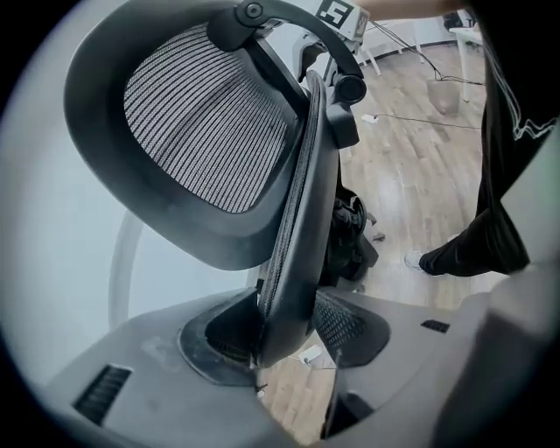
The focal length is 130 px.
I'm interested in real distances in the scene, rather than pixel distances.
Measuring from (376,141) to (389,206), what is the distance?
2.344 feet

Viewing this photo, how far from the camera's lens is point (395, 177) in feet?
2.675

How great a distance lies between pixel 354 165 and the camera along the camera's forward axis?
1121 mm

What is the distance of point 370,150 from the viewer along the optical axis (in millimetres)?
1035

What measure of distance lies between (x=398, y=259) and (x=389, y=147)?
970mm

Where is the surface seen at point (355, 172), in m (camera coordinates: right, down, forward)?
(0.689, -0.469, 1.093)

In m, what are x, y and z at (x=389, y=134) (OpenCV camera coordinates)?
(1.038, -0.853, 0.911)

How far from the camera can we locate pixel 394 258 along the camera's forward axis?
2.252 ft

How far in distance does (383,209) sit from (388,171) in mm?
346

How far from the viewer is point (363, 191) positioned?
3.263 ft

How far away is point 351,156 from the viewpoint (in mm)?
1178

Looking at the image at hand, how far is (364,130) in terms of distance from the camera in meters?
1.135

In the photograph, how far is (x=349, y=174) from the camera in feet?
3.736

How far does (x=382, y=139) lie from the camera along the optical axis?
958 mm

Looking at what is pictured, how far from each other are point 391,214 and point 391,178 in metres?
0.304

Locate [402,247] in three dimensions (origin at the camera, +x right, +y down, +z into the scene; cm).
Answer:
(78.0, 15.7, 67.4)

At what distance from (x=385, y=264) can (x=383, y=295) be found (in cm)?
19.8
